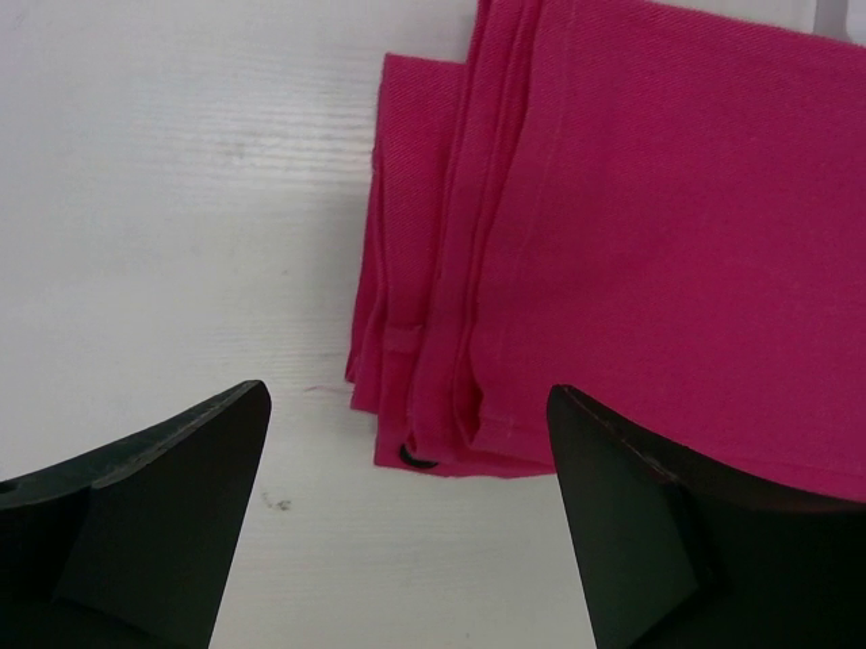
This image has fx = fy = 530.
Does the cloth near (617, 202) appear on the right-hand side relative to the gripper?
yes
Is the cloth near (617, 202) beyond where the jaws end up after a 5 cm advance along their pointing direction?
yes
